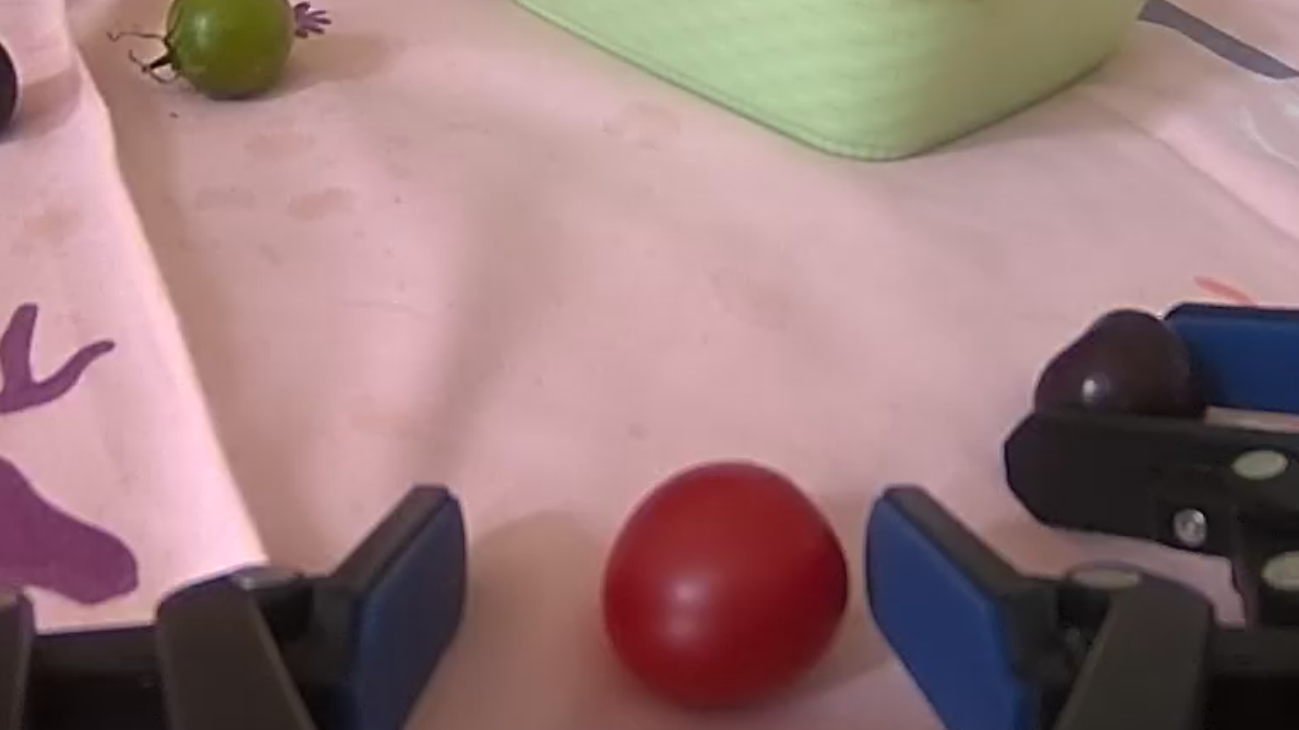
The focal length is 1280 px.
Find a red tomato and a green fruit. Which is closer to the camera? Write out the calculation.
Red tomato: pixel (725, 578), depth: about 14.4 cm
Green fruit: pixel (230, 21), depth: about 26.1 cm
Comparison: 14.4 < 26.1
Closer: red tomato
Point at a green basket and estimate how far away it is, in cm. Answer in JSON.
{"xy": [849, 43], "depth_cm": 25.7}
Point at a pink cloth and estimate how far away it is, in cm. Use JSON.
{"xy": [478, 259], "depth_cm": 22.6}
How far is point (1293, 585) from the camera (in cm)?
12.4
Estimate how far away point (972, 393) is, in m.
0.216
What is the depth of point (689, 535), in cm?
14.7
